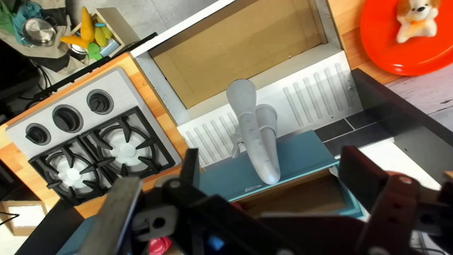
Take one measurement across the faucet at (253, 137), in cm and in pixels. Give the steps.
Real size ≈ 11.4 cm
Opposite edges: (249, 80), (257, 174)
Size in the image = √((257 − 249)² + (174 − 80)²) = 94 px
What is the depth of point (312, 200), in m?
0.41
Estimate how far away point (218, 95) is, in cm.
57.0
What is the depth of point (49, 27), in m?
0.91
